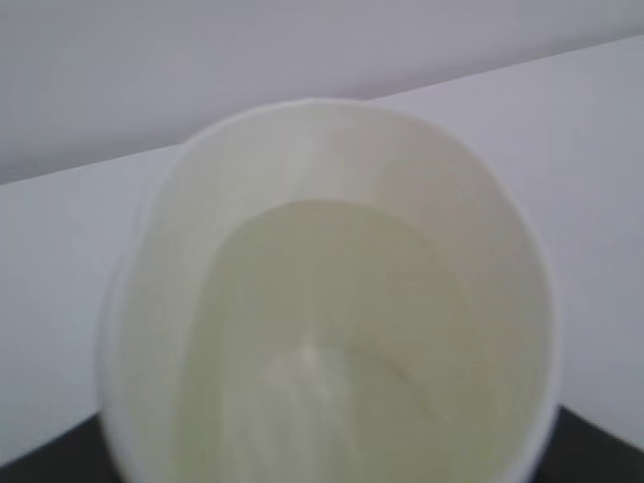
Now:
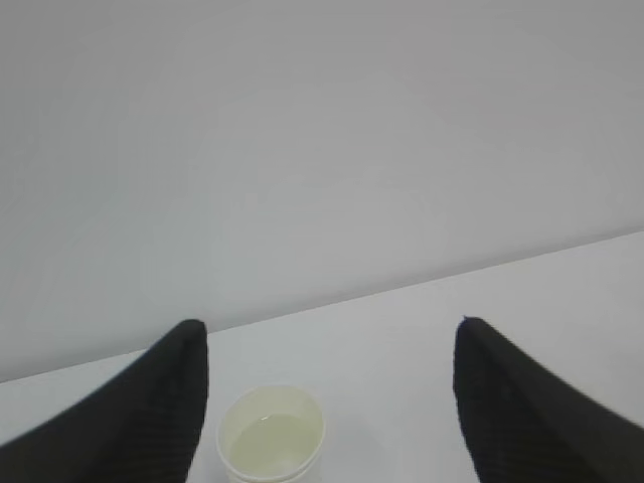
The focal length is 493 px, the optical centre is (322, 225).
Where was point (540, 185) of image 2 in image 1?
out of view
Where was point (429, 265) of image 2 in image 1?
[403, 65]
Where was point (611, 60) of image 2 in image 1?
out of view
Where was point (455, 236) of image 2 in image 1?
[448, 17]
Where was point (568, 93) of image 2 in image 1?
out of view
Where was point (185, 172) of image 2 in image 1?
out of view
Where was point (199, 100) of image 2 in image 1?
out of view
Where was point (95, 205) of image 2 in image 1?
out of view
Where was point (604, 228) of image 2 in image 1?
[629, 22]
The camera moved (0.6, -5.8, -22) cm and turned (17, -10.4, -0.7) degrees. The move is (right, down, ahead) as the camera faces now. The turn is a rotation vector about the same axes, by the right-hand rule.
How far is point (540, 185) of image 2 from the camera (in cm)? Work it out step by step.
In image 1: out of view, so can't triangulate
Estimated depth ≈ 61.3 cm
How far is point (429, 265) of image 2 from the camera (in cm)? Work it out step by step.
In image 1: (403, 65)
Lens distortion: small
Corrected for the turn = (403, 65) rotated by (-17, 10.4, 0.7) degrees = (494, 215)
Parallax in x = 494 - 429 = 65 px
Pixels from centre = 494 - 322 = 172 px
Depth = (focal length * move right - pixels from centre * move ahead) / parallax = (493 * 0.6 - 172 * (-22)) / 65 = (295.8 - (-3784)) / 65 = 4079.8 / 65 = 62.8 cm
